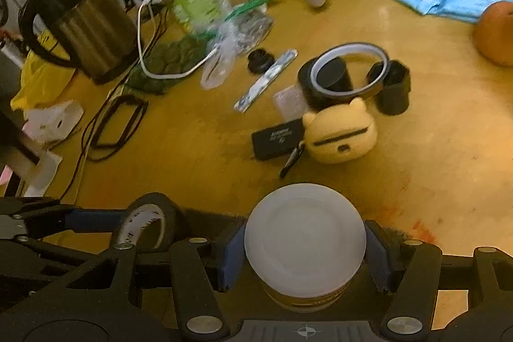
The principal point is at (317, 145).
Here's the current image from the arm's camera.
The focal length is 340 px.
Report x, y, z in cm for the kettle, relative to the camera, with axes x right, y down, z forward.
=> [-45.3, -25.2, 55.1]
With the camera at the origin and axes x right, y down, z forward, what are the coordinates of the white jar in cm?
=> [0.0, 3.3, 12.7]
